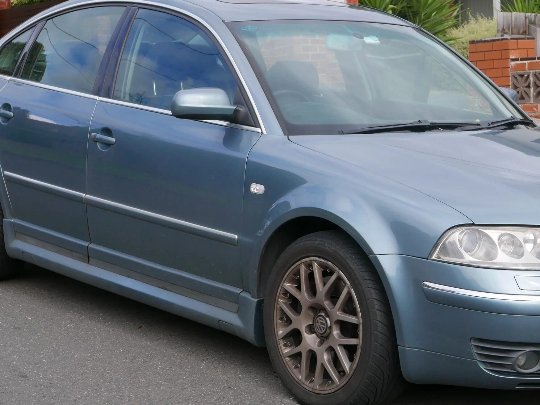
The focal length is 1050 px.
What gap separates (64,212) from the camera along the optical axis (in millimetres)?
5446

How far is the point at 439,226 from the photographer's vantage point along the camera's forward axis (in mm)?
3725

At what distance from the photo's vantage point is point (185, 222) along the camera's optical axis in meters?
4.68

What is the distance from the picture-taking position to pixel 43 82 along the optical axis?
19.1ft

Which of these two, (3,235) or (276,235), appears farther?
(3,235)

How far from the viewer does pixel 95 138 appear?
5181 mm

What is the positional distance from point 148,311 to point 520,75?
27.5 feet

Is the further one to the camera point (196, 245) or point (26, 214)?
point (26, 214)

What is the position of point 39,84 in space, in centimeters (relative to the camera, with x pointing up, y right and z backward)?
(65, -126, -584)

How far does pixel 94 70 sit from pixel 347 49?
135cm

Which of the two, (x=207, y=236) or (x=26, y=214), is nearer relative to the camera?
(x=207, y=236)

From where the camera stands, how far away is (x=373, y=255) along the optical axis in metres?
3.85

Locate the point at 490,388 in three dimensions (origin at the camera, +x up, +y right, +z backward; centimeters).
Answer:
(-71, 84, -398)

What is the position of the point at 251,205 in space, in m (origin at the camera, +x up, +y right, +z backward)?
(-0.01, -0.08, -4.39)

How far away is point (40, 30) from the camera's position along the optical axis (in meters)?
6.16

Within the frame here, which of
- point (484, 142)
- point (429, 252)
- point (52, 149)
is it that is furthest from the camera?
point (52, 149)

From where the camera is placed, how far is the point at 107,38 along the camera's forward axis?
18.0 ft

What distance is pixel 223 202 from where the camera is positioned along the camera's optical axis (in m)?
4.50

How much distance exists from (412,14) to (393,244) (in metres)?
12.5

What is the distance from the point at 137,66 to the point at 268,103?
949 mm

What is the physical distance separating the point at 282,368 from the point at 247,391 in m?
0.22

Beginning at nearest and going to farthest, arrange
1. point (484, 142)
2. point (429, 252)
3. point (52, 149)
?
1. point (429, 252)
2. point (484, 142)
3. point (52, 149)

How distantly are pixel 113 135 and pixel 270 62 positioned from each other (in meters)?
0.88
